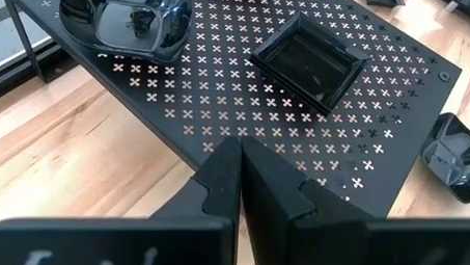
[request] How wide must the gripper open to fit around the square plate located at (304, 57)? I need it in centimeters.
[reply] 6.1 centimetres
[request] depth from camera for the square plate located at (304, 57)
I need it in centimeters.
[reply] 23.9 centimetres
